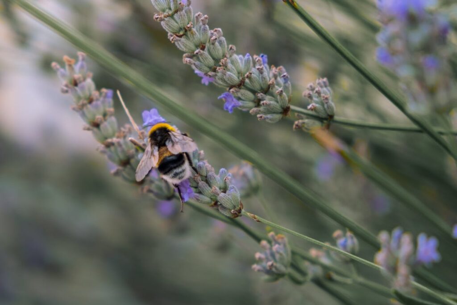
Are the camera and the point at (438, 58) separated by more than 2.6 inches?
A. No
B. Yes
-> B
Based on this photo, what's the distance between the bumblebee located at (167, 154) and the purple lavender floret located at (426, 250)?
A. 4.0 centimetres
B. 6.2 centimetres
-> B
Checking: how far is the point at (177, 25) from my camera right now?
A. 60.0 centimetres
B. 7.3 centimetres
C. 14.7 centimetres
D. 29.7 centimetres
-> C
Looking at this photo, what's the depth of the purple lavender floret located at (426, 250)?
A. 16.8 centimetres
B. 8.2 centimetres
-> A
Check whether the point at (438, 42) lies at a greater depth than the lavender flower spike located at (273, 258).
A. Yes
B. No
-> B
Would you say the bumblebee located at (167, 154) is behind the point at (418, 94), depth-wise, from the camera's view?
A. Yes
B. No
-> A
